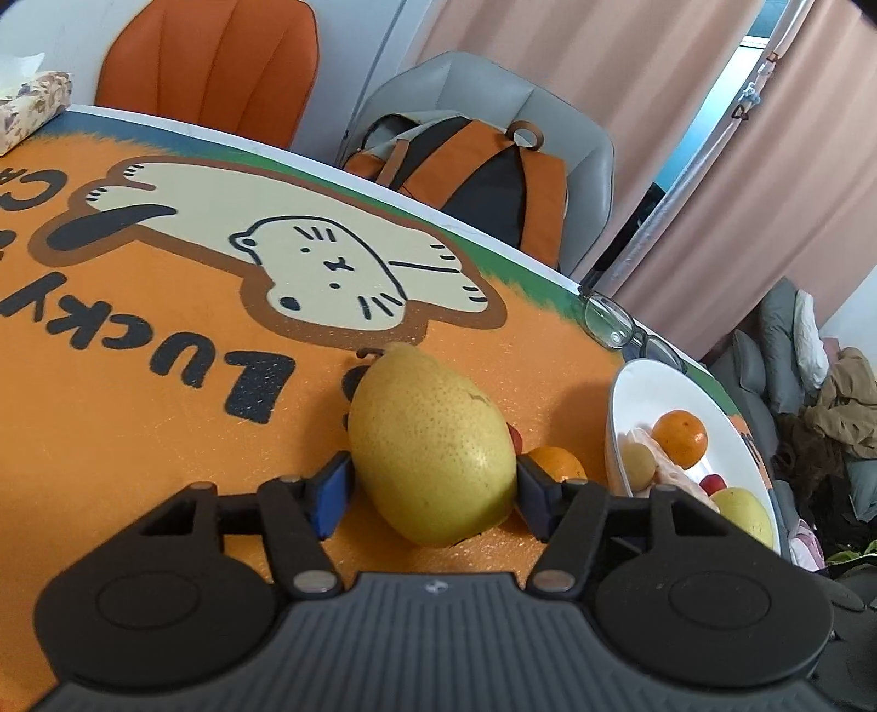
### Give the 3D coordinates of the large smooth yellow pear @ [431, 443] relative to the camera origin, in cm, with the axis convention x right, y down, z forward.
(-0.1, 2.4, 12.4)

